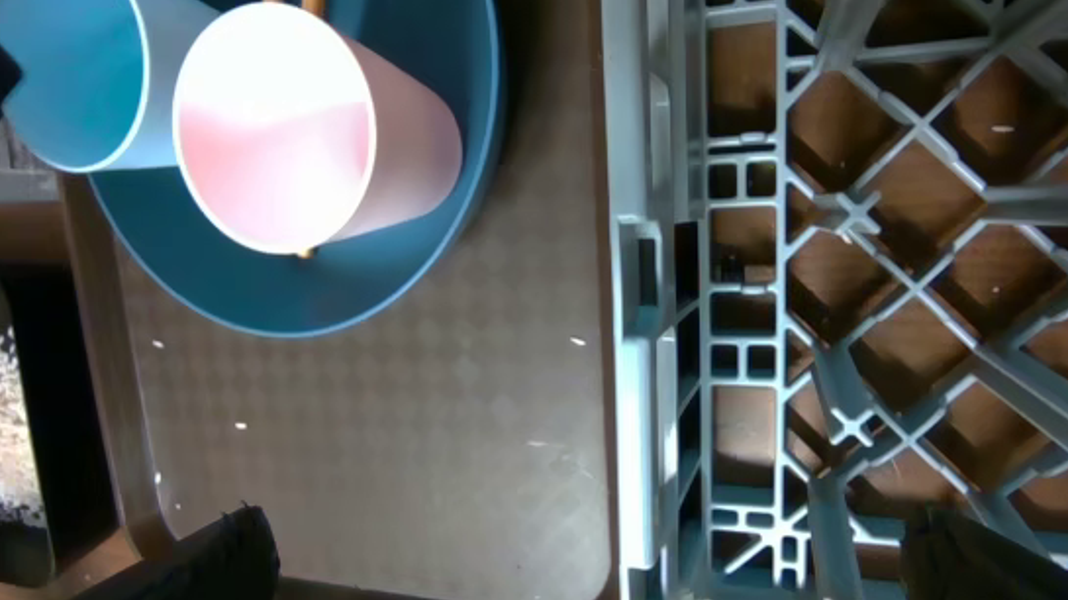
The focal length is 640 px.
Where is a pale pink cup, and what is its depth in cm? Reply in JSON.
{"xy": [316, 140], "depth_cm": 24.9}
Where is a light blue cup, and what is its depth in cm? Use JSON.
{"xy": [98, 34], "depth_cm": 24.2}
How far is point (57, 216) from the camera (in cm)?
35.1
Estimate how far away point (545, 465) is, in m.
0.288
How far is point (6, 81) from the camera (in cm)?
20.1
